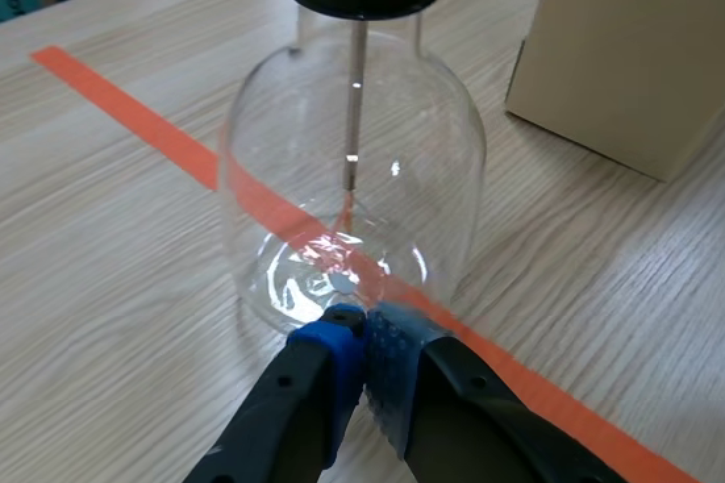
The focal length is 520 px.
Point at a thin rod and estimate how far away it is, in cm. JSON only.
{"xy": [361, 25], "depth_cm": 12.6}
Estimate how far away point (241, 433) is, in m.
0.08
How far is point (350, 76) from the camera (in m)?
0.14
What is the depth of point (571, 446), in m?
0.07
